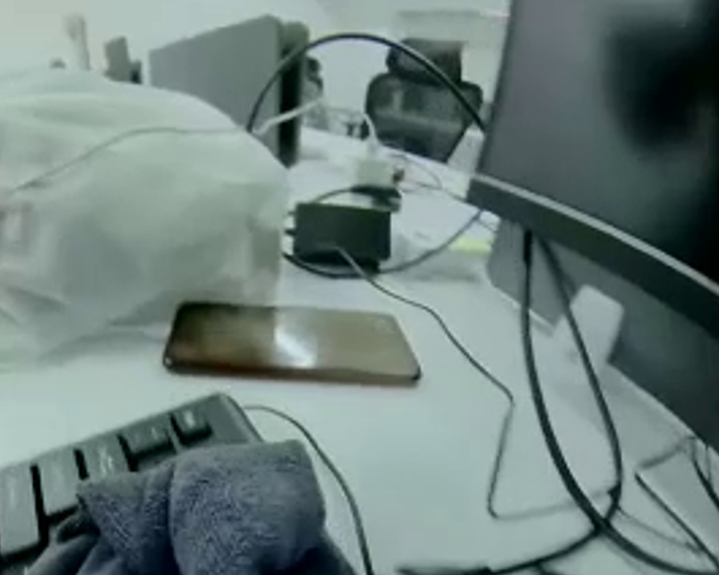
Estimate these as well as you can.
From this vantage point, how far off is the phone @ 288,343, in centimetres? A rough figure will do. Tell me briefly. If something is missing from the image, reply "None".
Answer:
The phone @ 288,343 sits about 25 cm away.
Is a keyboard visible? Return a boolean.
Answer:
true
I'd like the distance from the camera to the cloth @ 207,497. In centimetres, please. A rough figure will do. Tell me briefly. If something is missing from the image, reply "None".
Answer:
Somewhere near 9 cm.
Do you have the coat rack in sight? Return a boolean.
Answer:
false
